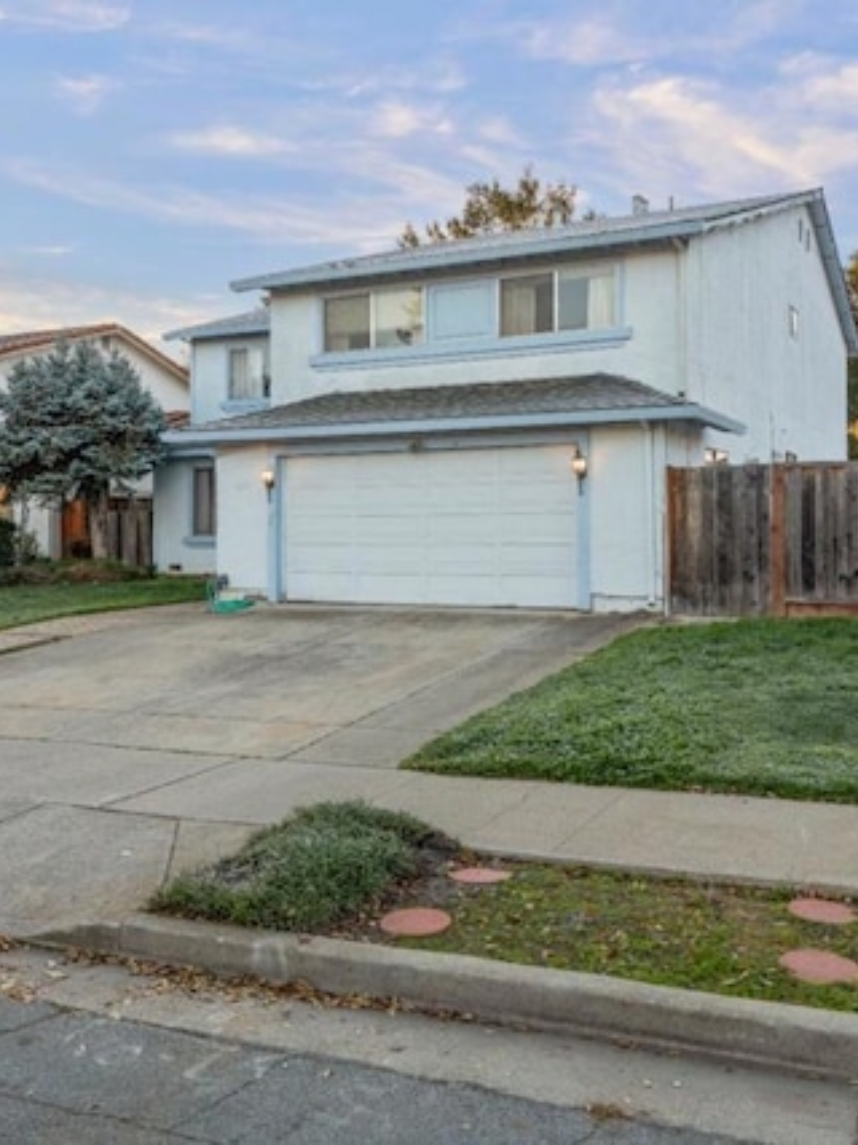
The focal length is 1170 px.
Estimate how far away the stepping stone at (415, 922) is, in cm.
503.1
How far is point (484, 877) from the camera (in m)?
5.734
